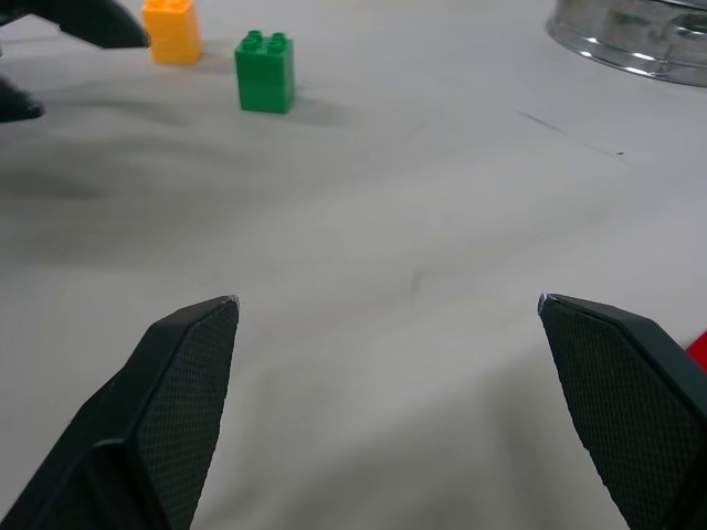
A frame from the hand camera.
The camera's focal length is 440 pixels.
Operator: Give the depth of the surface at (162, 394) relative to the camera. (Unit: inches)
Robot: 2.5 inches.
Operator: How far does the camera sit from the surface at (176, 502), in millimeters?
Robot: 65 millimeters.
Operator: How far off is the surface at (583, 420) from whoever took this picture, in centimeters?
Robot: 8.4 centimeters.
